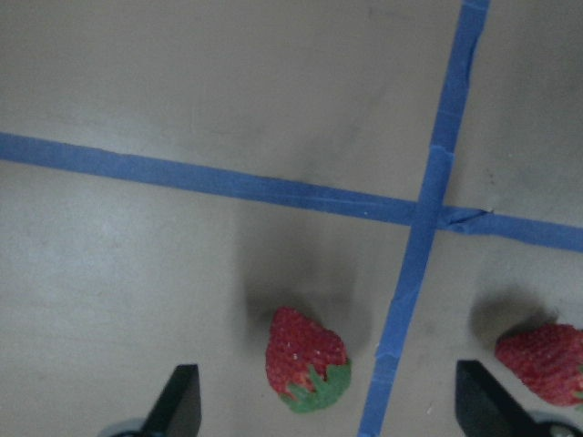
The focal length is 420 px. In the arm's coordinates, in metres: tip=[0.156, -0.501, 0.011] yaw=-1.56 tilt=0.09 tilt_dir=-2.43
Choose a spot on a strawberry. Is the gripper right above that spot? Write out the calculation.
Strawberry: pixel (306, 363)
Going straight down, the gripper lands at: (324, 372)
Error right in the image ≈ -0.007 m
Error up in the image ≈ 0.009 m
Image right, in the arm's axes = (cos(yaw), sin(yaw)) = (cos(-1.56), sin(-1.56)) = (0.011, -1.000)
Image up, in the arm's axes = (-sin(yaw), cos(yaw)) = (1.000, 0.011)
Move = error right · image right + error up · image up = -0.007 · (0.011, -1.000) + 0.009 · (1.000, 0.011) = (0.009, 0.007) m
New position = tip + move = (0.156, -0.501) + (0.009, 0.007) = (0.165, -0.494) m
Distance to move = √(0.009² + 0.007²) = 0.011 m
Lined up (within 0.02 m)? 0.011 < 0.02, so yes
